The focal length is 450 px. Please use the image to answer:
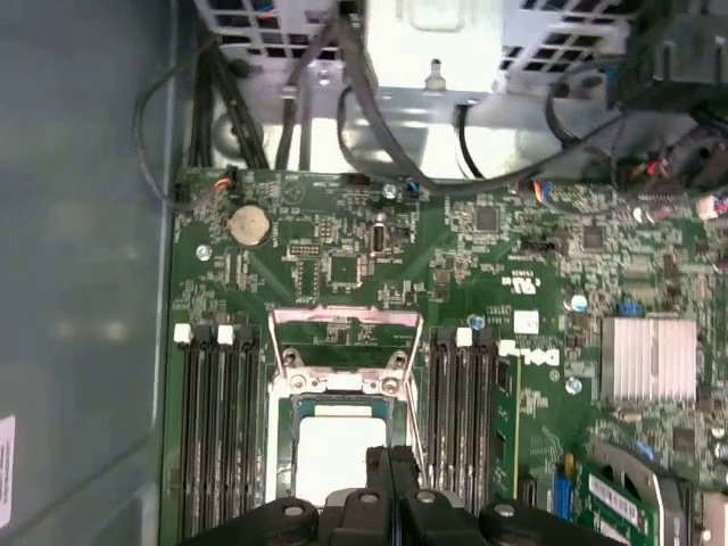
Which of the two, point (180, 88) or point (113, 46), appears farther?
point (180, 88)

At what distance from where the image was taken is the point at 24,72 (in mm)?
129

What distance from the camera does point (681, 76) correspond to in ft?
0.54

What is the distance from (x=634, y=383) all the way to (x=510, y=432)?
0.07 metres

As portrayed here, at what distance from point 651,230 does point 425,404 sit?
0.502 feet

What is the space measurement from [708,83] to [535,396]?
0.512 feet

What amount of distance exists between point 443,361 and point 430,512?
0.13 m

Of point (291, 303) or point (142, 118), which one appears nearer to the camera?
point (142, 118)

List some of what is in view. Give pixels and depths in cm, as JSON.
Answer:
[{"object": "metal load plate", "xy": [345, 323], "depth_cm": 23.2}, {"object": "cpu", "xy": [340, 447], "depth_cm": 22.2}, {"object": "finned heat sink", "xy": [648, 360], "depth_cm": 22.9}]

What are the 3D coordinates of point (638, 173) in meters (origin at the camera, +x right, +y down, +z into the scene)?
(0.147, -0.055, 0.237)

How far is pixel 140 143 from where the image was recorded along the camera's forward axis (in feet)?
0.63

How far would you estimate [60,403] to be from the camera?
14.9cm

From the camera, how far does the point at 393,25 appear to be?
6.12 inches

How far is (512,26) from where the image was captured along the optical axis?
0.677 ft

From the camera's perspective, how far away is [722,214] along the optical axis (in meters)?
0.24

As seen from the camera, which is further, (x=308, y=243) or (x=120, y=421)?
(x=308, y=243)

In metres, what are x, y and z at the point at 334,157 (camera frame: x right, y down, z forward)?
(-0.015, -0.066, 0.249)

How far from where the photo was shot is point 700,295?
240 millimetres
